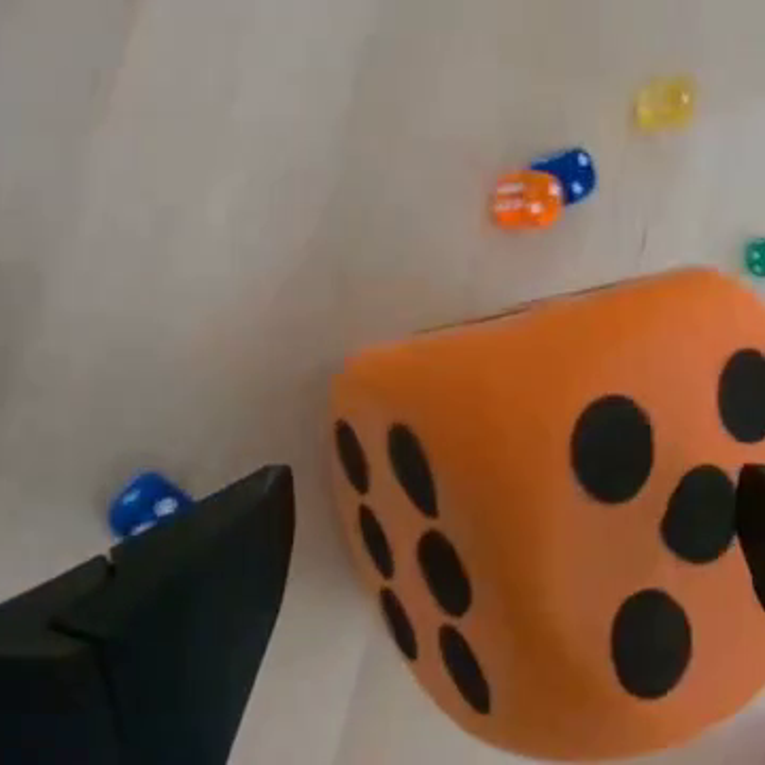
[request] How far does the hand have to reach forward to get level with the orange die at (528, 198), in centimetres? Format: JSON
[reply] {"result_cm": 9.4}
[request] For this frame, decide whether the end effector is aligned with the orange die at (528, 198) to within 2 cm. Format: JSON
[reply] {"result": false}
